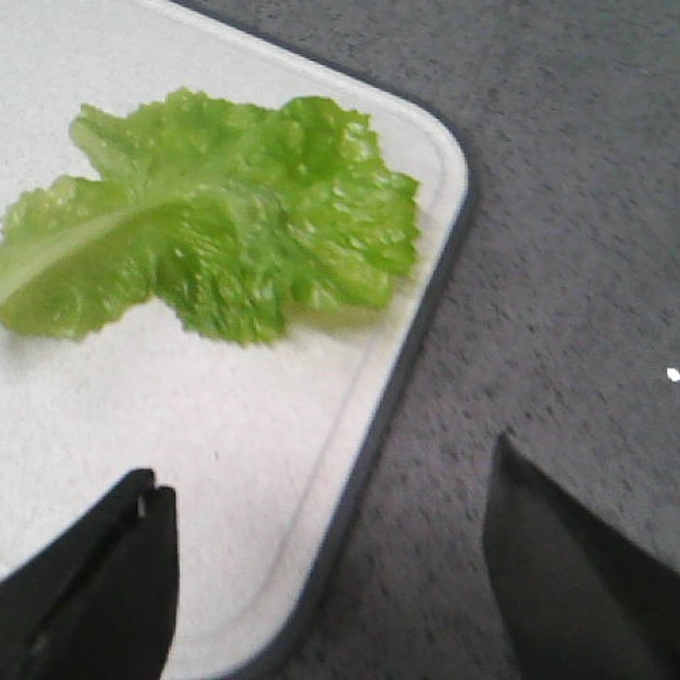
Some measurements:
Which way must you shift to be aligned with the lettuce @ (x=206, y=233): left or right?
Left

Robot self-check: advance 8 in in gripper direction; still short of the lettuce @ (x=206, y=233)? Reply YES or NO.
NO

